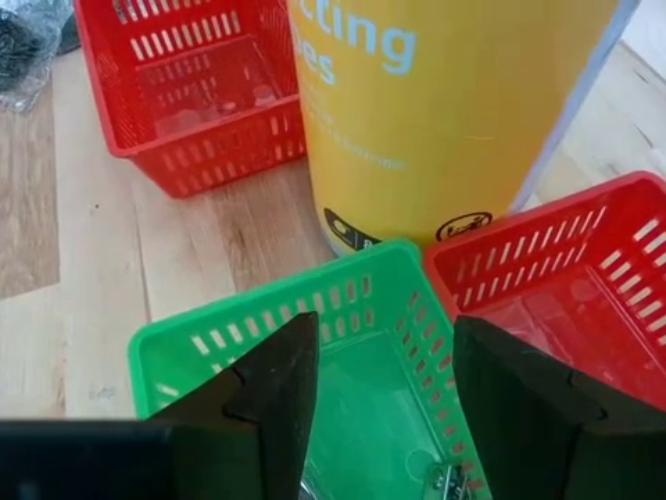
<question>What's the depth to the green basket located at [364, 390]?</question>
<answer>20.3 centimetres</answer>
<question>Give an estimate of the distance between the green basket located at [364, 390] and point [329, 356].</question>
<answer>2.3 centimetres</answer>
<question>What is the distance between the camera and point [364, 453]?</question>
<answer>19.0 centimetres</answer>
